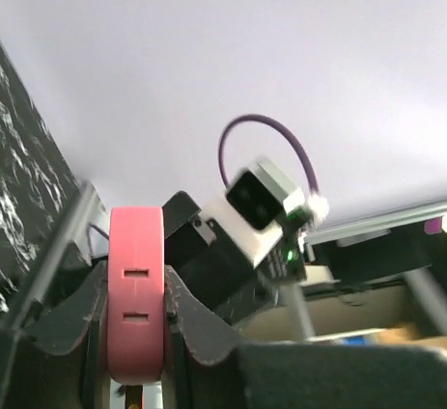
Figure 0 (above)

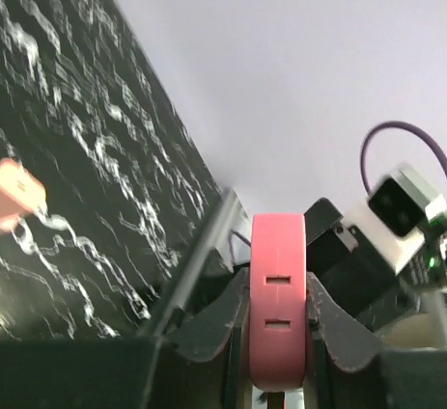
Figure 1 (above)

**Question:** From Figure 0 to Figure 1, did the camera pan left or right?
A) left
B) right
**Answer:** A

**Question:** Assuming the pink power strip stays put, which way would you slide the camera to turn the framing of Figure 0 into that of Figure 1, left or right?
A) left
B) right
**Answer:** A

